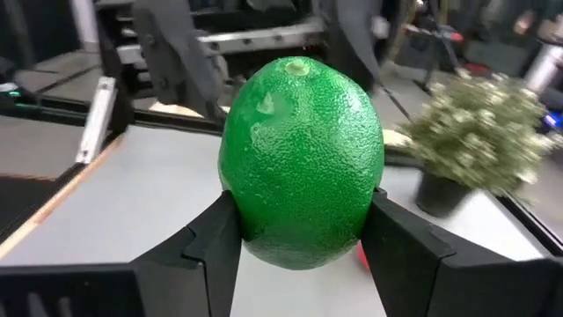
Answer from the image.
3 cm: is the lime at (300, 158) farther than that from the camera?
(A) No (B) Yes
(B) Yes
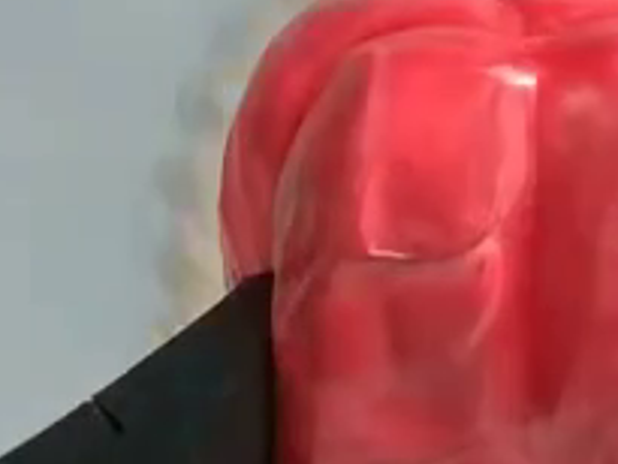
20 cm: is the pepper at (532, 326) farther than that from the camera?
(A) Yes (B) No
(B) No
